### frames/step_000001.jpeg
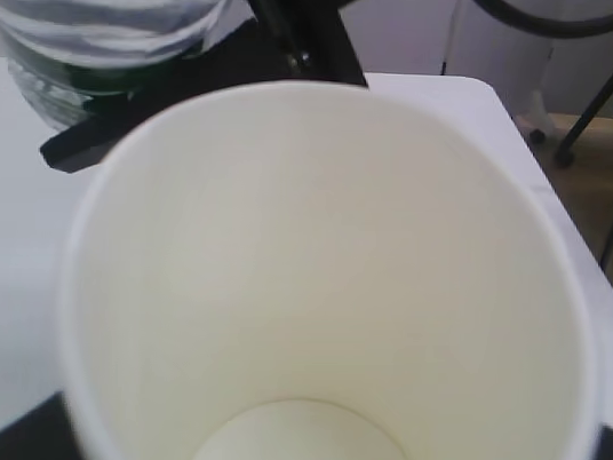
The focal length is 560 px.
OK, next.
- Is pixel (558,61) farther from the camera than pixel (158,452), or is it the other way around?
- Pixel (558,61) is farther.
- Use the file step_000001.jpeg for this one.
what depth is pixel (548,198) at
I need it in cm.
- 40.8 centimeters from the camera.
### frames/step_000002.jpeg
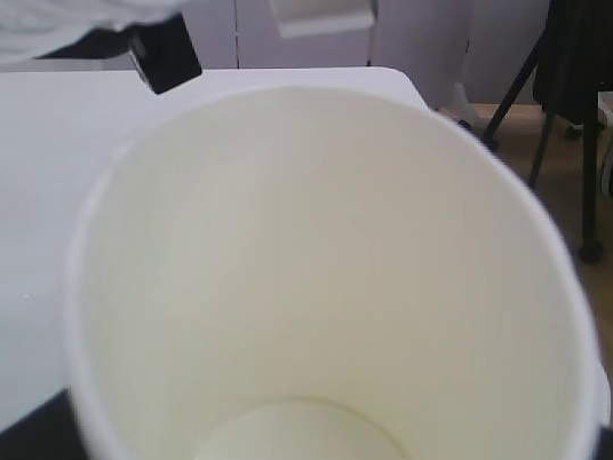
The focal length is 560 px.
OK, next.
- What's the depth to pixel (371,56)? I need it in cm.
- About 198.4 centimeters.
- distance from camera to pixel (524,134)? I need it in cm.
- Estimated at 224.0 centimeters.
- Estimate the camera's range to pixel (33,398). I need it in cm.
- Approximately 25.5 centimeters.
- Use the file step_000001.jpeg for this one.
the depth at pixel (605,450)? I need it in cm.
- 7.0 centimeters or so.
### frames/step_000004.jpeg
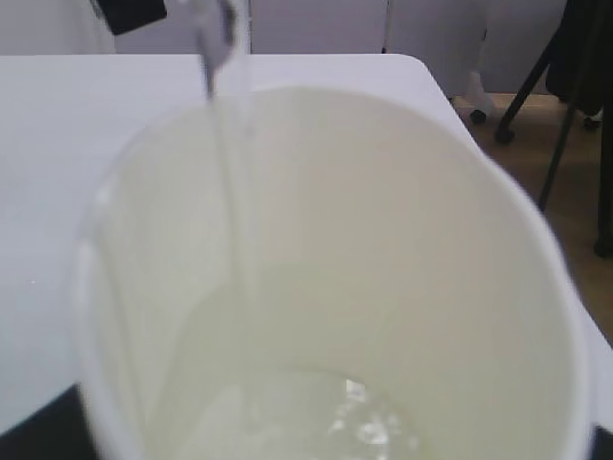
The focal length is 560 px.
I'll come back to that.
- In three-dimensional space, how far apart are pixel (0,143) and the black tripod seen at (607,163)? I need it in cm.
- My estimate is 167.9 centimeters.
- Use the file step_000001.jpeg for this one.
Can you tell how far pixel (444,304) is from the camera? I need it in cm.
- Depth: 10.2 centimeters.
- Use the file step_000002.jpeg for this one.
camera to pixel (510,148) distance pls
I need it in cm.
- Estimated at 214.9 centimeters.
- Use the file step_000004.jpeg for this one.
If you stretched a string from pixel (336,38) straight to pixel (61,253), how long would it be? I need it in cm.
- ~168.1 centimeters
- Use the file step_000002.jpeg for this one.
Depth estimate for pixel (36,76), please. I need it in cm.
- Maybe 54.8 centimeters.
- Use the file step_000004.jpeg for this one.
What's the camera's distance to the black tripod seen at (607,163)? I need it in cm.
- It's about 167.0 centimeters away.
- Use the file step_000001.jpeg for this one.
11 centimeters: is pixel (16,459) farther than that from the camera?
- nope
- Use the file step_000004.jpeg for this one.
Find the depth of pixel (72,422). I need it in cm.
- 7.8 centimeters from the camera.
